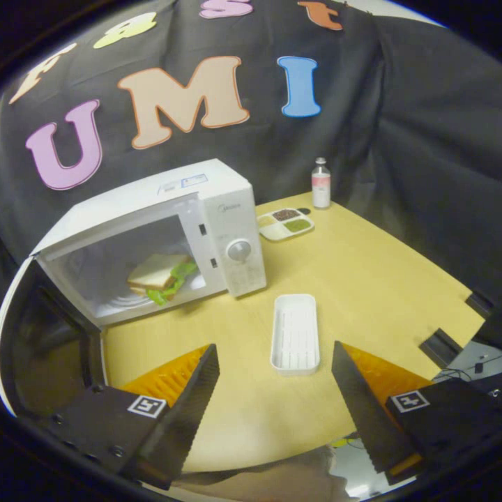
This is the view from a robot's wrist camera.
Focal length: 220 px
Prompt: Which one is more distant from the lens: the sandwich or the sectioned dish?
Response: the sectioned dish

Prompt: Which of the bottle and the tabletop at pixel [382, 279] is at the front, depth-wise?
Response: the tabletop

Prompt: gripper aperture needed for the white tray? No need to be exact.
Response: 3 in

